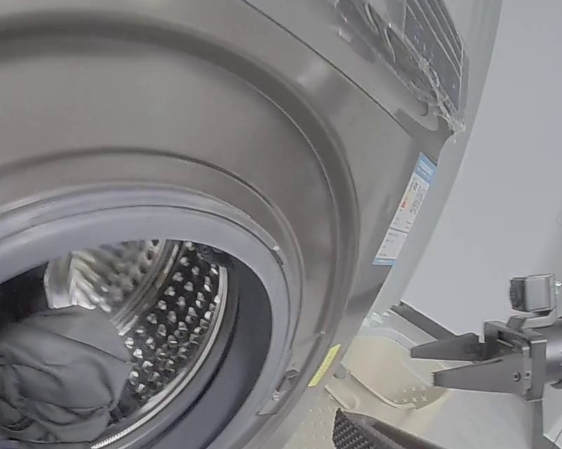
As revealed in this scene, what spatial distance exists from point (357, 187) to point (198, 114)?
0.15 m

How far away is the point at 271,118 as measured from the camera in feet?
0.62

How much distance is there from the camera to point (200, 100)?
0.506ft

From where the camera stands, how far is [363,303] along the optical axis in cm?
39.1

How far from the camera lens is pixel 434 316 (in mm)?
2338

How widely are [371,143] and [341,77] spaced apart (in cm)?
6.9

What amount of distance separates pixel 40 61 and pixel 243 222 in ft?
0.44

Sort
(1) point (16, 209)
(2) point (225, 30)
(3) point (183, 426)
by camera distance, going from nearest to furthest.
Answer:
1. (1) point (16, 209)
2. (2) point (225, 30)
3. (3) point (183, 426)

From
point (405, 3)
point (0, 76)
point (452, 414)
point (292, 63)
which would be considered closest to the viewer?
point (0, 76)

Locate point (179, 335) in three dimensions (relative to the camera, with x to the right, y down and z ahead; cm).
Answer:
(-10.4, 12.1, 37.2)

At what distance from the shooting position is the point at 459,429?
1390 mm

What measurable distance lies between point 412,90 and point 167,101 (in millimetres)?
201

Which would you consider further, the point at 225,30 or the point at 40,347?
the point at 40,347

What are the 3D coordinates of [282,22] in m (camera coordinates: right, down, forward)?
(0.005, -0.092, 0.159)

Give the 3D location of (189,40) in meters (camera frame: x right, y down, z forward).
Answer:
(-0.032, -0.074, 0.133)

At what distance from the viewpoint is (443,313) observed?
90.27 inches

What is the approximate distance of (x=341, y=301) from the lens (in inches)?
13.87

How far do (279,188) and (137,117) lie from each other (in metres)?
0.10

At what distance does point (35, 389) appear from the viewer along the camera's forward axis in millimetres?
274

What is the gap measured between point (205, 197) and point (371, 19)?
0.458 feet

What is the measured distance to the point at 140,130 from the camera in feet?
0.46

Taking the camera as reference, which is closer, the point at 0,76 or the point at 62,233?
the point at 0,76
